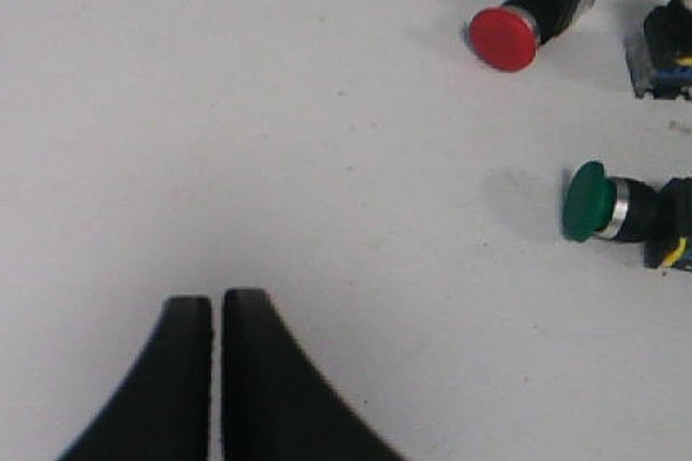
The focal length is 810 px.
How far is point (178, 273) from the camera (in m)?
0.388
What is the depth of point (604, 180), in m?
0.352
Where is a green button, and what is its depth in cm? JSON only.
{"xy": [591, 192], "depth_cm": 35.7}
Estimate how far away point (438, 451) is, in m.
0.336
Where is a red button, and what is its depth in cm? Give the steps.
Location: (503, 37)
Opposite edges: (479, 14), (528, 63)
Size in pixels = √((528 - 479)² + (63 - 14)²) = 69 px
Real size ≈ 3.8 cm
Depth = focal length · real size / size in pixels = 810 · 3.8 / 69 = 44.6 cm
